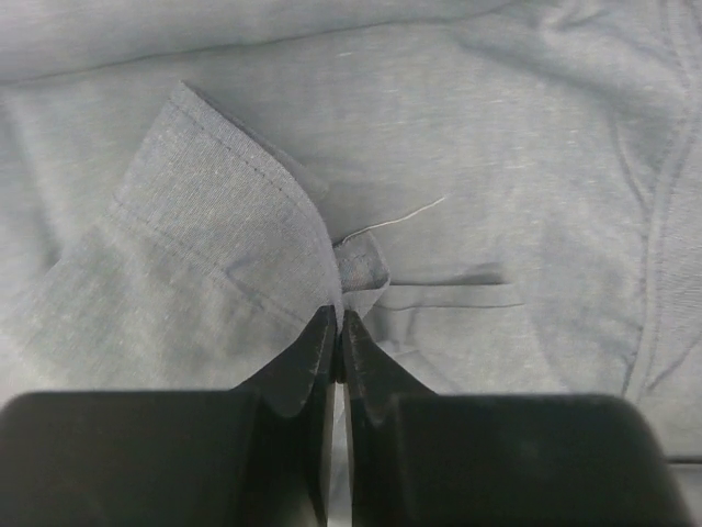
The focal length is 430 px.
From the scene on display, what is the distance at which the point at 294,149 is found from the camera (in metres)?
0.140

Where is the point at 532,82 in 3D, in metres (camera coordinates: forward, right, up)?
(0.130, 0.058, 0.056)

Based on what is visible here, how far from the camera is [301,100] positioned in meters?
0.134

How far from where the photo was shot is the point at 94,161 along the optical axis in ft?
0.467

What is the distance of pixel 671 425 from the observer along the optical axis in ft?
0.626

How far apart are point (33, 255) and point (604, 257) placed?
211 mm

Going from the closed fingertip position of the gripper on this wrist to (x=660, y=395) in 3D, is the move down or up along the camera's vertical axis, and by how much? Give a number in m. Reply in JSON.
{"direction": "down", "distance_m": 0.038}

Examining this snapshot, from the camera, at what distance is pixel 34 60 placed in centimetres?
12.9

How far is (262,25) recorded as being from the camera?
124mm

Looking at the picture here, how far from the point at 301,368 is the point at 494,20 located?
0.111m

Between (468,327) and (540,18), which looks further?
(468,327)

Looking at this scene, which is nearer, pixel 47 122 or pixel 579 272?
pixel 47 122

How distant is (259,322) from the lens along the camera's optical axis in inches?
6.23

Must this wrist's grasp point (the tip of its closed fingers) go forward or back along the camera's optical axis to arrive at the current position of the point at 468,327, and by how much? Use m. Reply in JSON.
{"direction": "forward", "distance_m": 0.019}

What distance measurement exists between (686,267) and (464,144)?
0.322ft

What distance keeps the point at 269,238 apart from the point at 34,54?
0.292 ft

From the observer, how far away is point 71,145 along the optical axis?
140 millimetres

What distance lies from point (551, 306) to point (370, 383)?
11.1 centimetres

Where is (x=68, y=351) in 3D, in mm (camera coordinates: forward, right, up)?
(162, -104, -32)

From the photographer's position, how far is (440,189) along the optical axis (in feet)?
0.476

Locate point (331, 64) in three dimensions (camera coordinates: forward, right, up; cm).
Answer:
(12.9, -0.3, 6.1)

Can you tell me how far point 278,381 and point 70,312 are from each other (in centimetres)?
11.5

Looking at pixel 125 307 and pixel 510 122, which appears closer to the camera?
pixel 510 122

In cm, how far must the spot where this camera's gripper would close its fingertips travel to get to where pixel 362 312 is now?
1.5

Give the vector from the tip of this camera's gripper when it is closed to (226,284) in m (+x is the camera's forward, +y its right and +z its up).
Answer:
(0.005, -0.040, 0.012)
